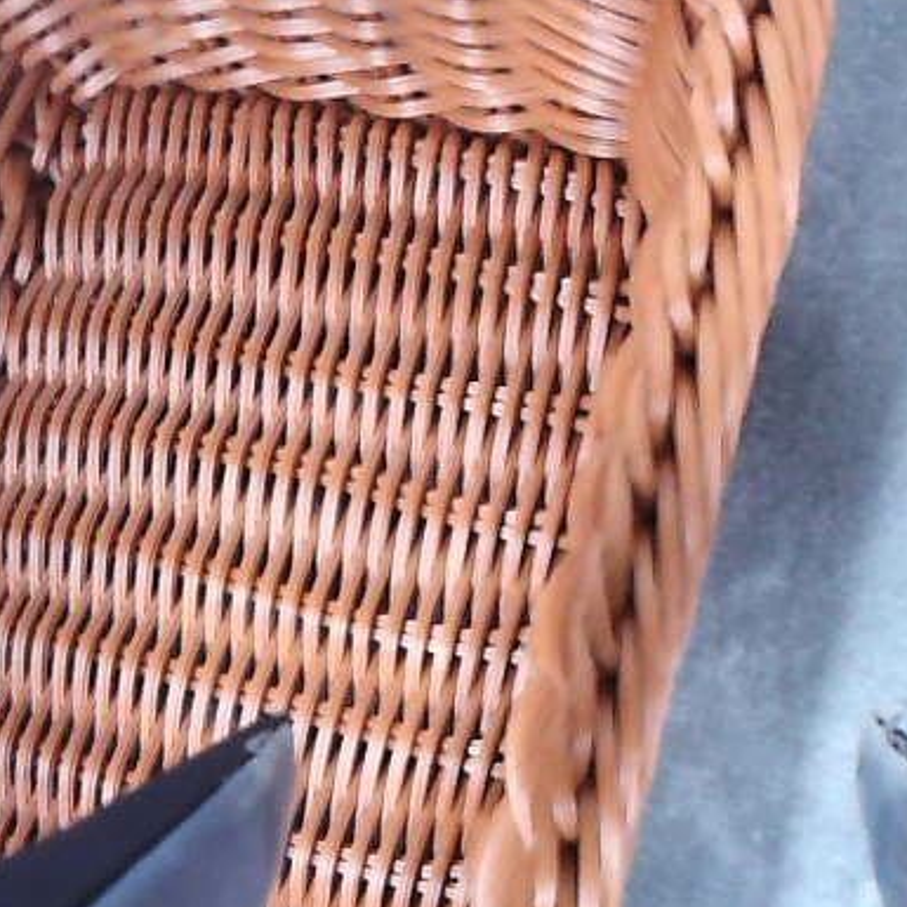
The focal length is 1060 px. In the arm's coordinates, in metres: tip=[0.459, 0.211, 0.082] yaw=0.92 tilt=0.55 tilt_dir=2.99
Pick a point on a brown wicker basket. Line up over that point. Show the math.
Brown wicker basket: at (298, 326)
Where the gripper would land: (595, 740)
Error right in the picture ~ -0.072 m
Error up in the picture ~ 0.072 m
Picture right, in the arm's axes = (cos(yaw), sin(yaw)) = (cos(0.92), sin(0.92)) = (0.606, 0.796)
Picture up, in the arm's axes = (-sin(yaw), cos(yaw)) = (-0.796, 0.606)
Move = error right * picture right + error up * picture up = -0.072 * (0.606, 0.796) + 0.072 * (-0.796, 0.606) = (-0.101, -0.014) m
Target = tip + move = (0.459, 0.211) + (-0.101, -0.014) = (0.358, 0.197) m
Length of the move = sqrt((-0.101)**2 + (-0.014)**2) = 0.102 m
Lined up before moving (within 0.02 m)? 0.102 >= 0.02, so no
